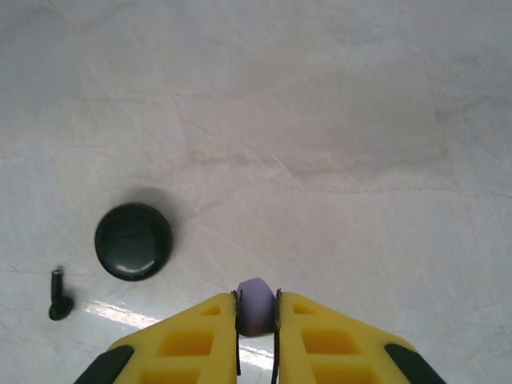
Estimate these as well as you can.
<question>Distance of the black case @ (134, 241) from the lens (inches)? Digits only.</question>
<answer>7</answer>
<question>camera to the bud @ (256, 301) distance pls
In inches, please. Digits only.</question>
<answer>3</answer>
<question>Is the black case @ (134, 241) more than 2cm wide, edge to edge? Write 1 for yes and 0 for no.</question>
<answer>1</answer>
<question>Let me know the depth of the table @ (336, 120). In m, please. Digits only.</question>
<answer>0.19</answer>
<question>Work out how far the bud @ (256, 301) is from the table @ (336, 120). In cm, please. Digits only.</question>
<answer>14</answer>
